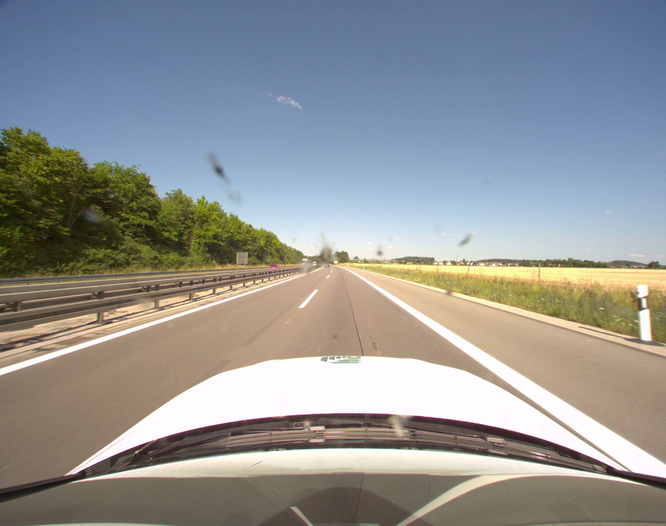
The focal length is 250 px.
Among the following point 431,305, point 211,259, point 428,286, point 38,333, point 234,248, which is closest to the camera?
point 38,333

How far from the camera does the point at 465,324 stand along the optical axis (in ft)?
19.4

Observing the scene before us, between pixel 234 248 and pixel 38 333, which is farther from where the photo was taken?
pixel 234 248

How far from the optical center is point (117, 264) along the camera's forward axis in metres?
27.4

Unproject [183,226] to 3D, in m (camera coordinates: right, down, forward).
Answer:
(-29.54, -6.58, 47.84)

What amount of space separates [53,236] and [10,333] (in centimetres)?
2597

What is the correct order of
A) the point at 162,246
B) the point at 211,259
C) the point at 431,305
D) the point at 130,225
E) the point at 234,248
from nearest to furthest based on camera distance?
the point at 431,305, the point at 130,225, the point at 162,246, the point at 211,259, the point at 234,248

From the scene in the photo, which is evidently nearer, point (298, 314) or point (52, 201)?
point (298, 314)

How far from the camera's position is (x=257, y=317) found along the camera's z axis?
7.14 meters

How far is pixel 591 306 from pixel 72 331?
1290 cm

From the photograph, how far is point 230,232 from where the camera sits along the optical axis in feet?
194

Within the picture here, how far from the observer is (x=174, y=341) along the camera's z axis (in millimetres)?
4862

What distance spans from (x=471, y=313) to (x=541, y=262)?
24.3 feet

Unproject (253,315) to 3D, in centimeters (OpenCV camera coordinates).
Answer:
(-252, 159, 748)

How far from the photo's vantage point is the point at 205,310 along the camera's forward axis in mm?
8365

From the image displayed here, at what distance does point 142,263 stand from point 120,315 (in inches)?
1153

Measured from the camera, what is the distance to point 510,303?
914 centimetres

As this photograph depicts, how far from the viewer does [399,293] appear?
12.2 m

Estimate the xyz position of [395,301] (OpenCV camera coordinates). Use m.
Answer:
(2.22, 1.51, 9.60)

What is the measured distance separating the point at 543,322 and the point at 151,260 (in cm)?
3832

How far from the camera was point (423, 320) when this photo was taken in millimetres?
6347

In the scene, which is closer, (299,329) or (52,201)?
(299,329)

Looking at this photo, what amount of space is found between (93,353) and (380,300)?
322 inches
